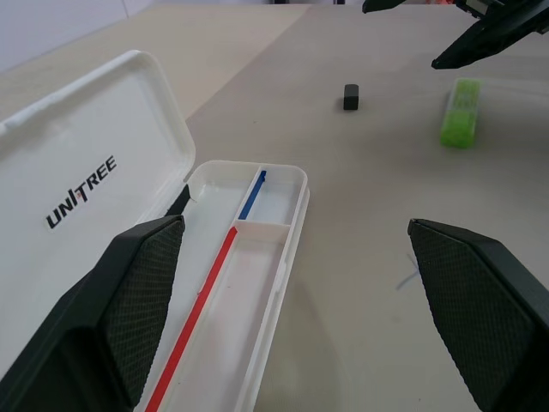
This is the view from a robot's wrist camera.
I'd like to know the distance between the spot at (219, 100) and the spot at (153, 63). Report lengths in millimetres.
around 154 mm
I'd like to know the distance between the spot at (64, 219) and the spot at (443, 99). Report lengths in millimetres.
around 307 mm
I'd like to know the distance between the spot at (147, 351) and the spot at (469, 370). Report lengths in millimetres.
around 70 mm
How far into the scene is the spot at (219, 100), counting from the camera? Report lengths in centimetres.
around 33.5 cm
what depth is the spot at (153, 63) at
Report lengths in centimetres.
around 18.4 cm
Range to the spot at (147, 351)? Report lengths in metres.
around 0.073 m
